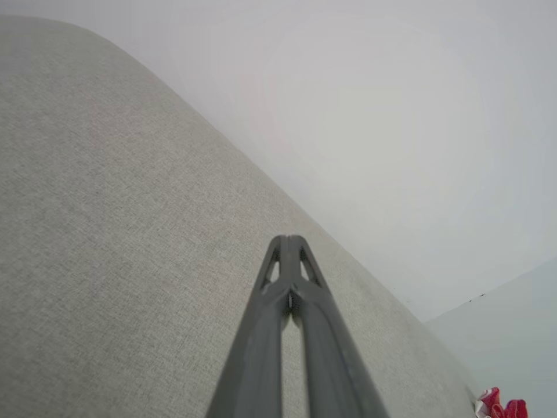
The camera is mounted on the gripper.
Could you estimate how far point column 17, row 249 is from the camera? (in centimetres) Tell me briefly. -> About 16.5 cm.
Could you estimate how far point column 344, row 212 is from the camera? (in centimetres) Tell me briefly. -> About 67.3 cm.
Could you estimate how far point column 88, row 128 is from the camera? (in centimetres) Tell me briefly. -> About 25.8 cm.
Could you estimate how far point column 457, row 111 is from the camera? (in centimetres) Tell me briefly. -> About 51.3 cm.
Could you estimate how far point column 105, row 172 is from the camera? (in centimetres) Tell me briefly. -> About 23.8 cm.
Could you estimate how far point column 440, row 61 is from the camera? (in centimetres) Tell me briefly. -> About 47.5 cm.
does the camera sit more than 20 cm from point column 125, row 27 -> yes
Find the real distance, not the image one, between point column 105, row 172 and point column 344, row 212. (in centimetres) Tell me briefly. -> Close to 52.9 cm.
